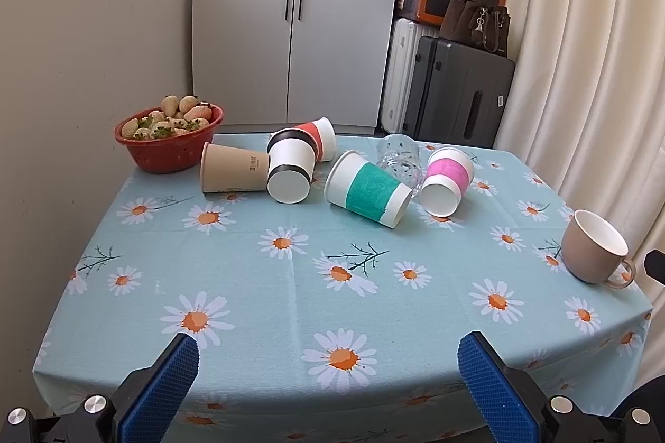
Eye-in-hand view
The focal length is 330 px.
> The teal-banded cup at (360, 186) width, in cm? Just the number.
6.3
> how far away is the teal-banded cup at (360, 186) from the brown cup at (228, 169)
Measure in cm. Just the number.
16.9
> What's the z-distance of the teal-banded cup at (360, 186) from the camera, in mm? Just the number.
380
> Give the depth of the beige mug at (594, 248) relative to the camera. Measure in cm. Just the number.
32.0
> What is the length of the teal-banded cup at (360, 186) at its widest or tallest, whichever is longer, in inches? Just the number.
4.0
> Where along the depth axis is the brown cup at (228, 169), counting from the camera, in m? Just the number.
0.397
